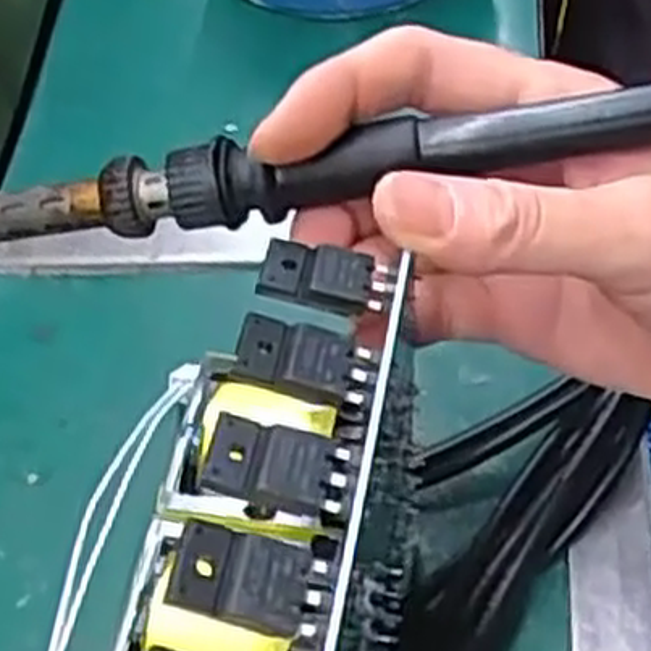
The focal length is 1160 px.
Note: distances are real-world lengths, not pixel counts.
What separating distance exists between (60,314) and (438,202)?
0.219 metres

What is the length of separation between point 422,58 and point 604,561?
0.521 ft

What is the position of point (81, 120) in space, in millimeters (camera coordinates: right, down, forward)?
(-103, -87, 496)

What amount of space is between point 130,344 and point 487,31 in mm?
250

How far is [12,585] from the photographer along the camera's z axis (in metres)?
0.363

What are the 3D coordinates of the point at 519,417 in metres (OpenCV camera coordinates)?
(0.059, 0.028, 0.350)

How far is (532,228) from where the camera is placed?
23.6 cm

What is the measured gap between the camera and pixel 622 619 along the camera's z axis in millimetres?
322

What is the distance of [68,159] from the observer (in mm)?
504

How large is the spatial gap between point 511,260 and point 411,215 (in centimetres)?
2.4

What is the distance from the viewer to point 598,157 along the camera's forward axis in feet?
0.832

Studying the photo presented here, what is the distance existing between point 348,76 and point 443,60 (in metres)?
0.024

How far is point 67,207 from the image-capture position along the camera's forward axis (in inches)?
10.85

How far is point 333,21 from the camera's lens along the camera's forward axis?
0.511 m

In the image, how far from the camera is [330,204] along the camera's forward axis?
0.266 meters

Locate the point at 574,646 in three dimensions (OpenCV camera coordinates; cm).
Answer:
(6.8, 8.7, 31.9)

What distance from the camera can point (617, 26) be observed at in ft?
4.734

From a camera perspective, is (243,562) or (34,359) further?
(34,359)
